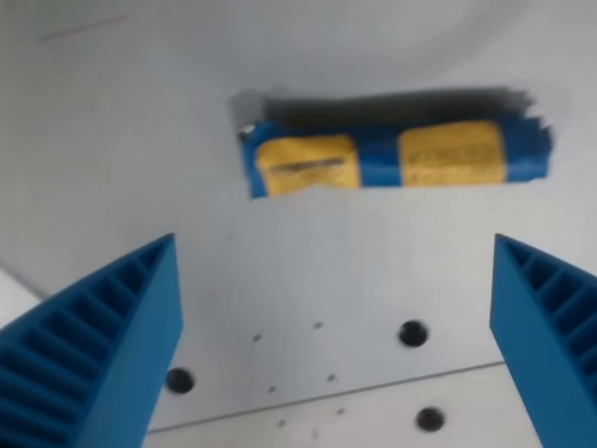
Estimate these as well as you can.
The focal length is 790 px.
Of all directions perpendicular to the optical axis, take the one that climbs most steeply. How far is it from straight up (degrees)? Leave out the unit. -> 68
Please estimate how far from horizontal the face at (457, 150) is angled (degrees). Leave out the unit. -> 29
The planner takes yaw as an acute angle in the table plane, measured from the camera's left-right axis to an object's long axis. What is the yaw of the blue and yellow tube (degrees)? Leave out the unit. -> 6
